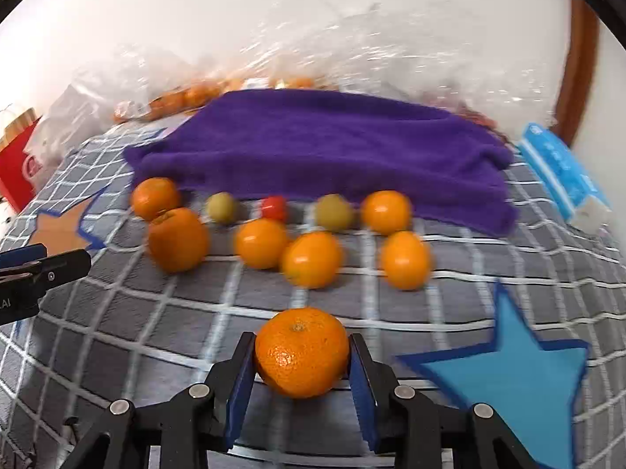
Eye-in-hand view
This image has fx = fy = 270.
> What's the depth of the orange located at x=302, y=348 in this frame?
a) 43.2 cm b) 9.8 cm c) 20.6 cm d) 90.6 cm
b
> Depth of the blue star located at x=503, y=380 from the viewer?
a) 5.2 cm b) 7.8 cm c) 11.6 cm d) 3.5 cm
c
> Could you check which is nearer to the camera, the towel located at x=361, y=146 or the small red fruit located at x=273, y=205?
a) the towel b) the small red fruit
b
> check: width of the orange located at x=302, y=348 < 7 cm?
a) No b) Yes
b
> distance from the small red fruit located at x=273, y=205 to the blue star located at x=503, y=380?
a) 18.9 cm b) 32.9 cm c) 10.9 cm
a
